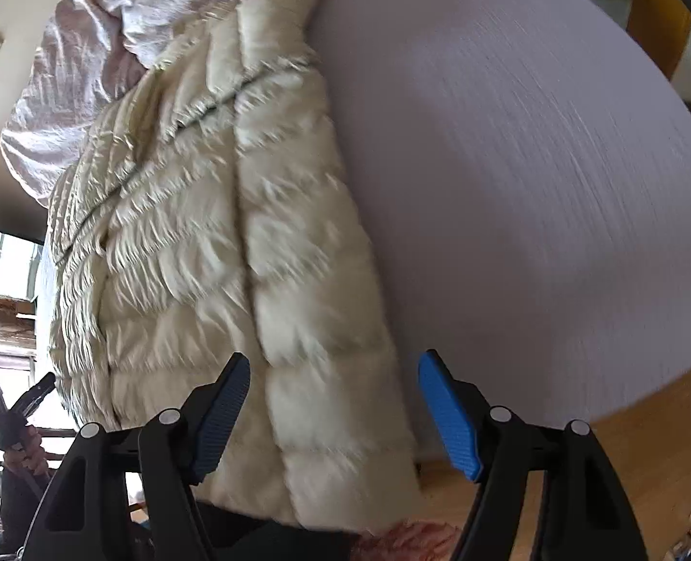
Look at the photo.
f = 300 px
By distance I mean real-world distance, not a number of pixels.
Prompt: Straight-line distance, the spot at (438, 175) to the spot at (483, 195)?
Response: ~2.9 centimetres.

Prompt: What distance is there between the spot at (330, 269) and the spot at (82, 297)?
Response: ~32.6 centimetres.

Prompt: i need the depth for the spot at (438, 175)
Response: ~16.3 centimetres.

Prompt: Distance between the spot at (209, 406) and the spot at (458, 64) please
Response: ~22.5 centimetres.

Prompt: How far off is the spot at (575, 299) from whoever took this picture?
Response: ~12.6 centimetres.

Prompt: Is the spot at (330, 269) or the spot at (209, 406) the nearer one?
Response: The spot at (209, 406).

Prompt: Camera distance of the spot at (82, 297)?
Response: ~24.9 centimetres.

